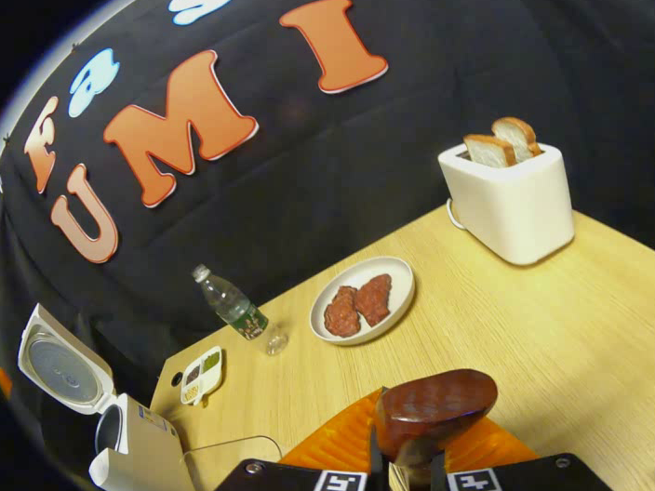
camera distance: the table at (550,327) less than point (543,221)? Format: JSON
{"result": true}

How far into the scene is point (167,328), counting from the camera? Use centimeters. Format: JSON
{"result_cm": 83.2}

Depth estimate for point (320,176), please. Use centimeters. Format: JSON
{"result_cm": 65.0}

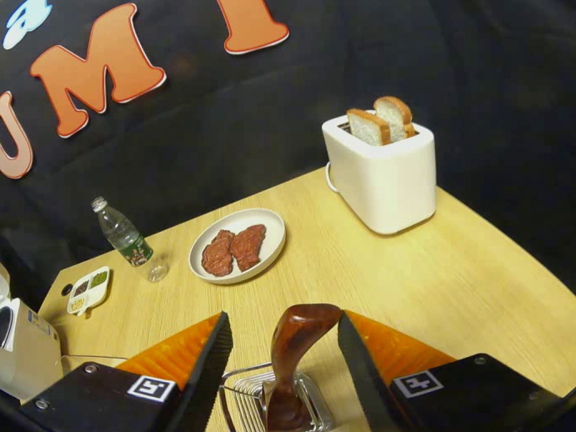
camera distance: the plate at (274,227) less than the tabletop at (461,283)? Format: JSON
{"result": false}

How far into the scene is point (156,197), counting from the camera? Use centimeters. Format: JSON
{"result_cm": 67.8}

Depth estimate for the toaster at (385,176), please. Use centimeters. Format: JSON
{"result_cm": 30.9}

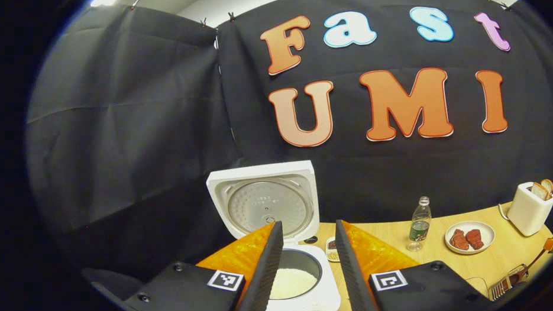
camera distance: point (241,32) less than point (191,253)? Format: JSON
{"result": false}

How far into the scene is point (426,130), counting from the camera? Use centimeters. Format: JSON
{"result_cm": 54.6}

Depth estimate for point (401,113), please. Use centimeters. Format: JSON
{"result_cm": 59.0}

